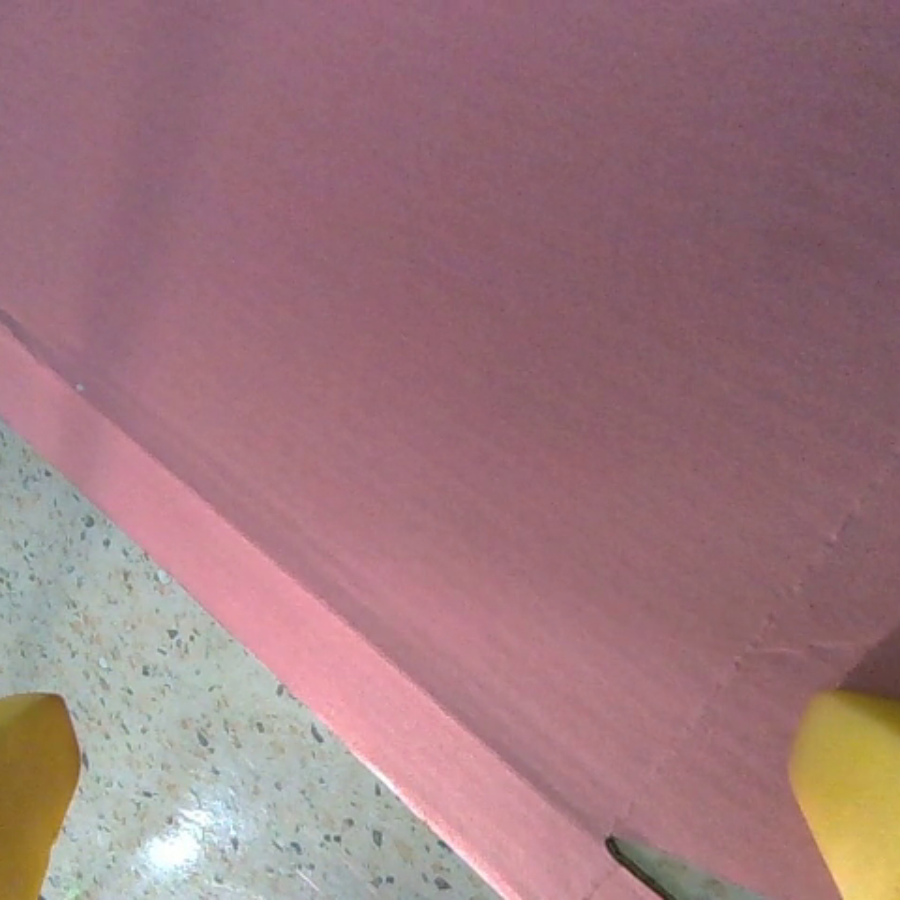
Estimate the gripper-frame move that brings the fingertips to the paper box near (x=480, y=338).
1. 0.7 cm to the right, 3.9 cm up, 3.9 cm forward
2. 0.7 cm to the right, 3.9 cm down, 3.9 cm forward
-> 1
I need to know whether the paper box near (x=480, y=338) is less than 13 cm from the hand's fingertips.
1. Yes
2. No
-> 1
